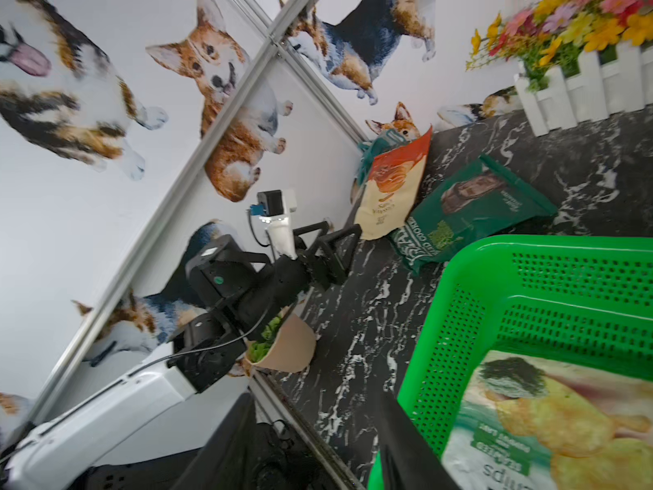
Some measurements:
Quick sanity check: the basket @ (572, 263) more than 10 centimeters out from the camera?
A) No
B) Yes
B

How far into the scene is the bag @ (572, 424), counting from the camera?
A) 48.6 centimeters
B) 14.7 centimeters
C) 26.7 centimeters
C

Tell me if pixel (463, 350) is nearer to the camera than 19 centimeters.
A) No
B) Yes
A

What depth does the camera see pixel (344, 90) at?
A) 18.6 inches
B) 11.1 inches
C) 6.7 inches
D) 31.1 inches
D

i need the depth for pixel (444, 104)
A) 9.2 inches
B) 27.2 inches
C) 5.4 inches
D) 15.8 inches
B

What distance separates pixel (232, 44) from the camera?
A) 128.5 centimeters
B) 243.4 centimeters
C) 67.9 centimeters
C

